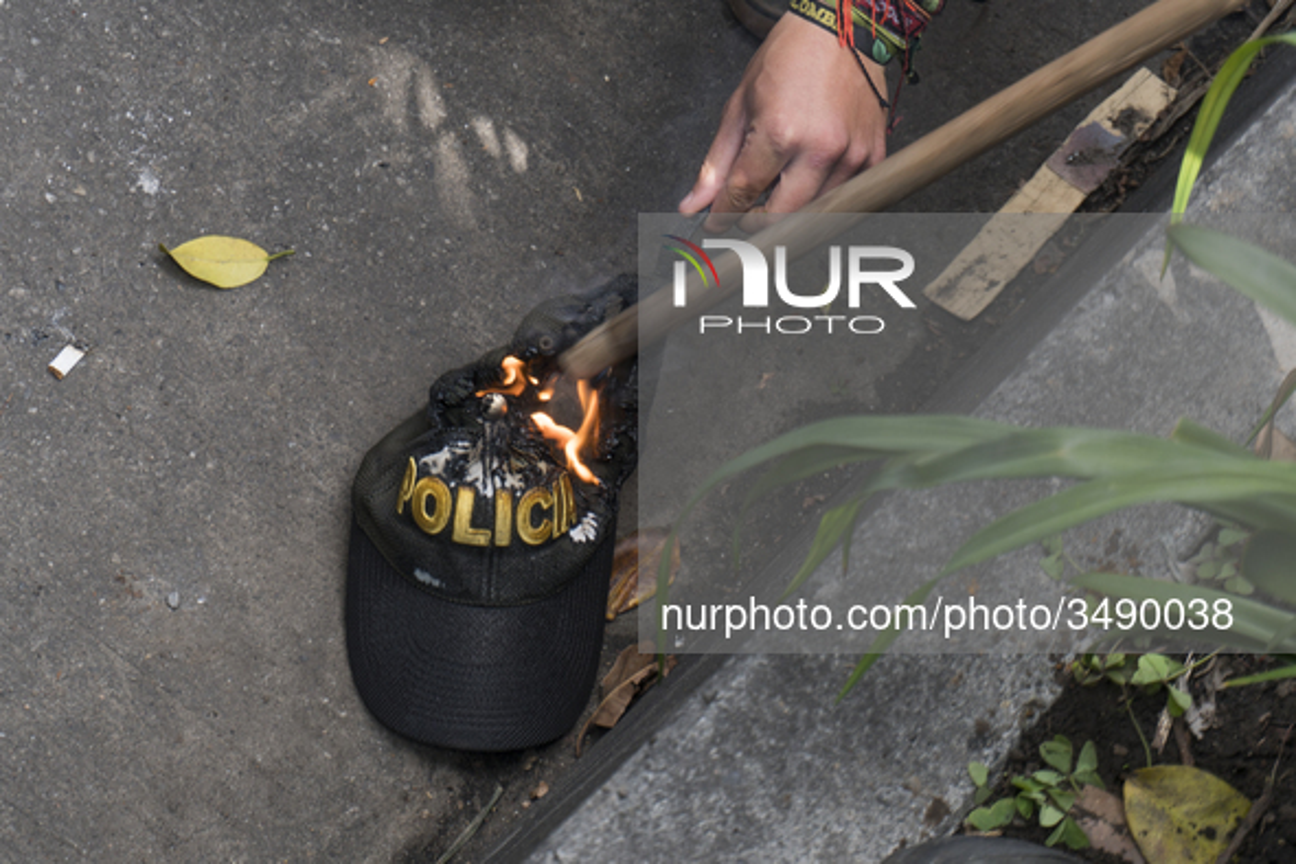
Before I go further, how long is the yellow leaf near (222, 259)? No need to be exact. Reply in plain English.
9 cm end to end.
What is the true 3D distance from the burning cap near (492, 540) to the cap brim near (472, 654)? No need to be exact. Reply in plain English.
It's about 8 cm.
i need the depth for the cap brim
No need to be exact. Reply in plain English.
Approximately 83 cm.
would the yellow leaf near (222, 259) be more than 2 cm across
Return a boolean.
True
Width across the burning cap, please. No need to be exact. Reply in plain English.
That'd be about 17 cm.
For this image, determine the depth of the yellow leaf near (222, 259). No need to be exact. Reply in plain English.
Around 90 cm.
